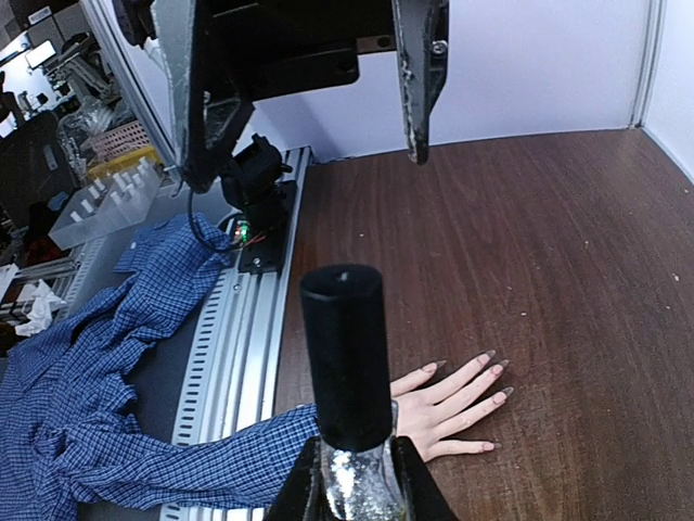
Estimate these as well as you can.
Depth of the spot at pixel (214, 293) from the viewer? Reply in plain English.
The depth of the spot at pixel (214, 293) is 504 millimeters.
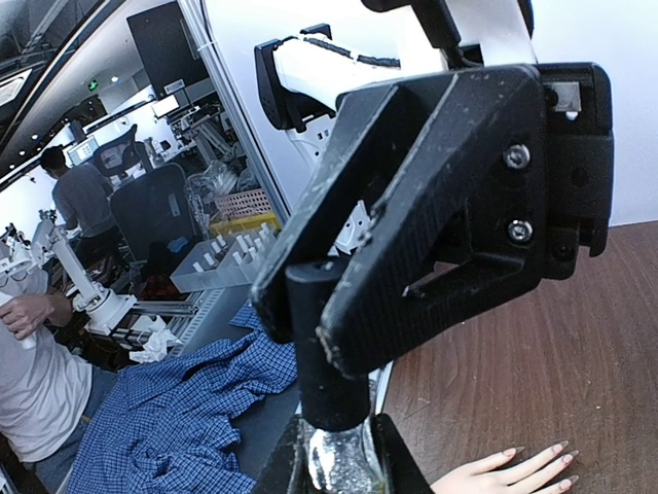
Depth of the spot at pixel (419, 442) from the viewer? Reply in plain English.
The depth of the spot at pixel (419, 442) is 377 millimeters.
